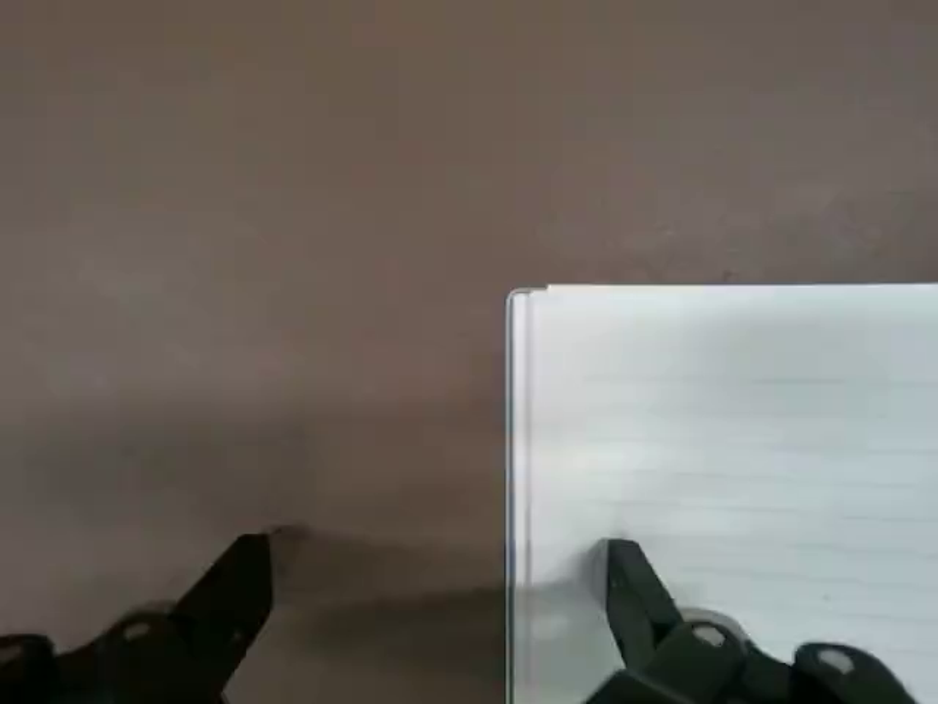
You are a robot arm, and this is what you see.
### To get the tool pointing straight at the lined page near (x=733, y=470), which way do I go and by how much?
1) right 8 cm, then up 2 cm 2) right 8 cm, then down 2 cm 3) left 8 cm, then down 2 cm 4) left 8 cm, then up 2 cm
1

